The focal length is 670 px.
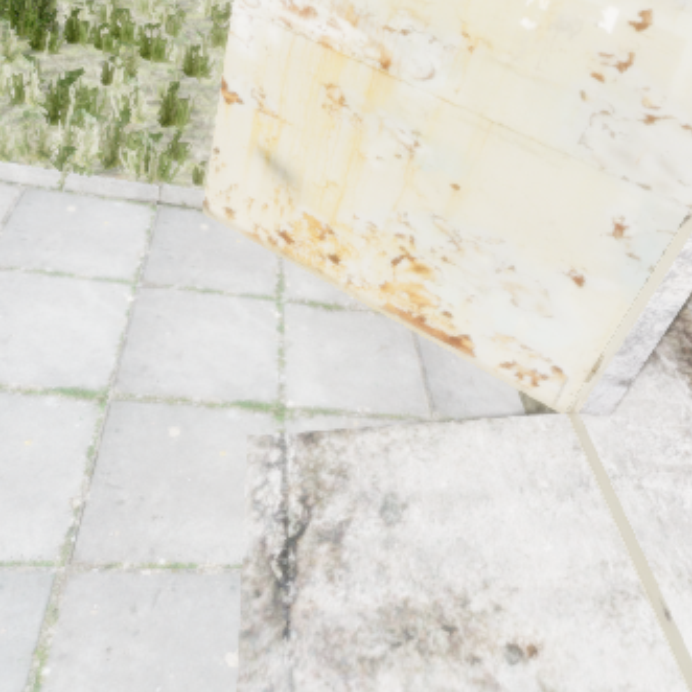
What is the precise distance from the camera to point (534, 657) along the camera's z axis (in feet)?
10.8

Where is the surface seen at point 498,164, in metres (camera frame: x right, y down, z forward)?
(0.83, -1.00, 3.48)

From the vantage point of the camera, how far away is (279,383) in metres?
4.42

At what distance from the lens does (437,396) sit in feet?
15.3

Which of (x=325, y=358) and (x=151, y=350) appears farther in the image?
(x=325, y=358)

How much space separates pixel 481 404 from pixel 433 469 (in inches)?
36.3

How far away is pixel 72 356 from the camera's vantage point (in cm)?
419

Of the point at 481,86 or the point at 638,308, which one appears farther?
the point at 638,308

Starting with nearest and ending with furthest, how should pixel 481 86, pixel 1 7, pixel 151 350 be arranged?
pixel 481 86, pixel 151 350, pixel 1 7

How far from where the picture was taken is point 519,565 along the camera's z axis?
3568 millimetres

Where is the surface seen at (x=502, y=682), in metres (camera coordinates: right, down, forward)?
(0.69, 1.41, 3.21)

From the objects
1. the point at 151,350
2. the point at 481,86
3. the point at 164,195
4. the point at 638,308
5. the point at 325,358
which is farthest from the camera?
the point at 164,195

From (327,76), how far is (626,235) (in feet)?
6.19

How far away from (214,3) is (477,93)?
749 centimetres

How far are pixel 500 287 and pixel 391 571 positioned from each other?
1619 mm

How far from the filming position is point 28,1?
690 cm

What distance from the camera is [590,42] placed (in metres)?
2.91

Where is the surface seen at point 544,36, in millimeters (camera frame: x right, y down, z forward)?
(971, -1510, 2994)

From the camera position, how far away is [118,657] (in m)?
3.17

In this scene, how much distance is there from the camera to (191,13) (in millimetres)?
8706

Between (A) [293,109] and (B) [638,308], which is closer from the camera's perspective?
(B) [638,308]

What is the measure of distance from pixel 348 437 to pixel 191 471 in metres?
0.89

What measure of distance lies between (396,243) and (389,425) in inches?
45.4
